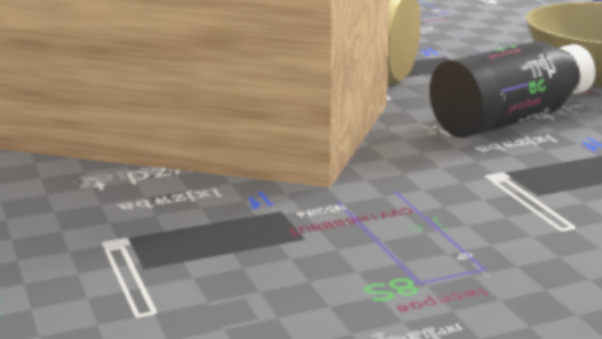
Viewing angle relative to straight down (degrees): 67°
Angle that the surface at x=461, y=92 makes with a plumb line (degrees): 0°
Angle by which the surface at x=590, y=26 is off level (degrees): 60°
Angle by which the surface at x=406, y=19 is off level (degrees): 90°
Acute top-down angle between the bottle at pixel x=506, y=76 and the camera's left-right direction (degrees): 34°
